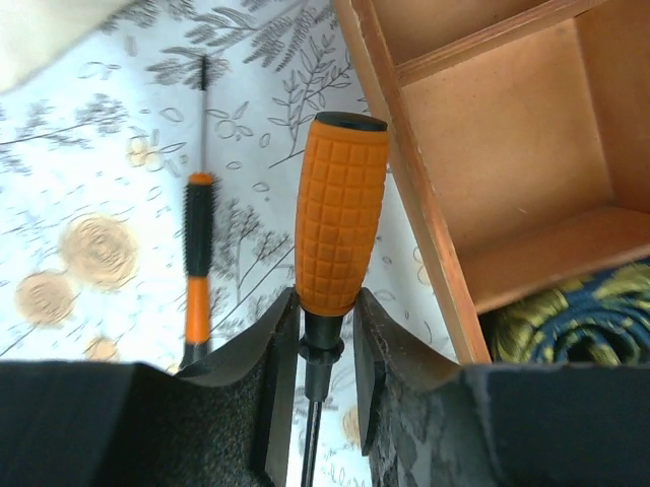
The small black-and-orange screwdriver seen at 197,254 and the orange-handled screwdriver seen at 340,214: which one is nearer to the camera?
The orange-handled screwdriver is the nearer one.
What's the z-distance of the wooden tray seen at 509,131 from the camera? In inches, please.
I'd estimate 7 in.
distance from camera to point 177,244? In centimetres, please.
Estimated at 19 cm.
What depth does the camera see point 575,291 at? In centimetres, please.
About 13 cm.
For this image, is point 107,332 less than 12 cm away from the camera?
nope
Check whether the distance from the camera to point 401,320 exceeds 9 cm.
yep
